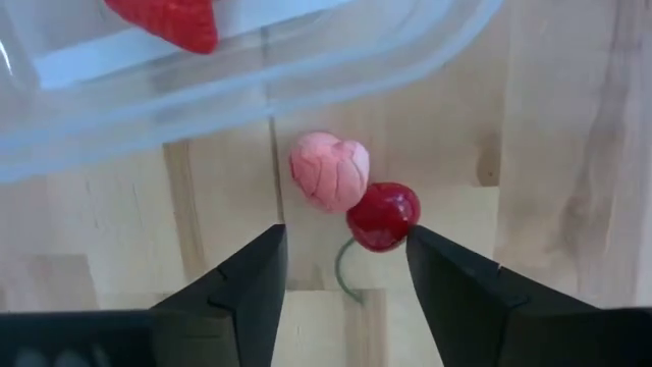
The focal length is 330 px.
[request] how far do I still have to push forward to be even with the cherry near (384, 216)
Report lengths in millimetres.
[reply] 9 mm more.
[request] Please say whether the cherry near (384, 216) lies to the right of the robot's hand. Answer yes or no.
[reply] Yes.
